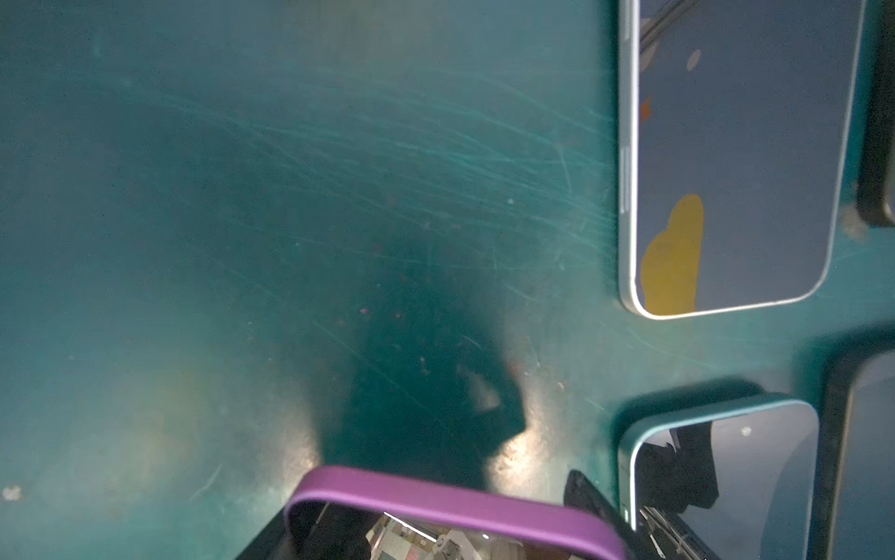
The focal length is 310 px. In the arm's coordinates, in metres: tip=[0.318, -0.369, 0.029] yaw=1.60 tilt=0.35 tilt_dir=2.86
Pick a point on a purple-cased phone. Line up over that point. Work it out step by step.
Purple-cased phone: pixel (554, 526)
Spot straight below the gripper: (433, 459)
Gap right in the image ~ 0.021 m
Gap up in the image ~ 0.013 m, ignoring height (the point only appears below the landing spot because of the viewpoint)
Image right, in the arm's axes = (cos(yaw), sin(yaw)) = (cos(1.60), sin(1.60)) = (-0.029, 1.000)
Image up, in the arm's axes = (-sin(yaw), cos(yaw)) = (-1.000, -0.029)
Move = gap right * image right + gap up * image up = 0.021 * (-0.029, 1.000) + 0.013 * (-1.000, -0.029) = (-0.014, 0.021) m
Goal = tip + move = (0.318, -0.369) + (-0.014, 0.021) = (0.304, -0.348) m
Distance to move = sqrt((-0.014)**2 + 0.021**2) = 0.025 m
Already lined up (within 0.02 m)? 0.025 >= 0.02, so no
